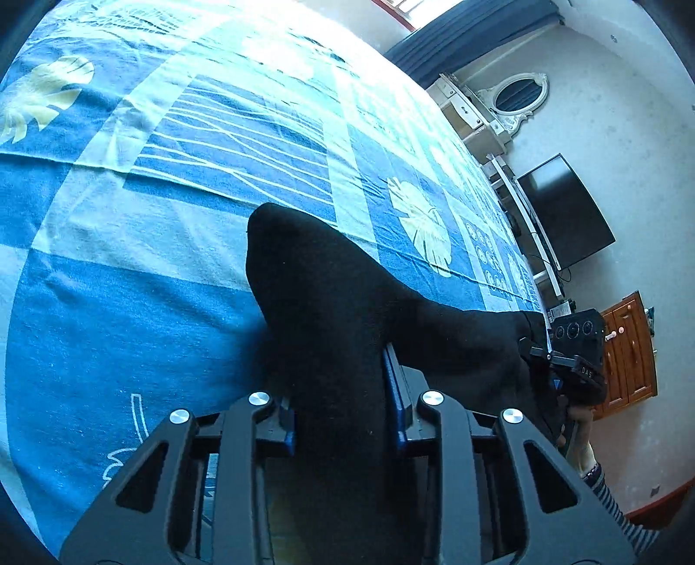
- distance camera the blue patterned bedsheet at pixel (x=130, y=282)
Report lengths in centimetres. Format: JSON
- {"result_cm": 8.7}
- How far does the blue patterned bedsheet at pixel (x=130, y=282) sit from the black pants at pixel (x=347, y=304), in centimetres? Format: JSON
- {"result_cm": 9.5}
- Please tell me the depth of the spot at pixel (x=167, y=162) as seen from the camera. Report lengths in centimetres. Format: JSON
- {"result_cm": 11.8}
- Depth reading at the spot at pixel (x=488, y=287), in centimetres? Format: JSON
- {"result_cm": 38.1}
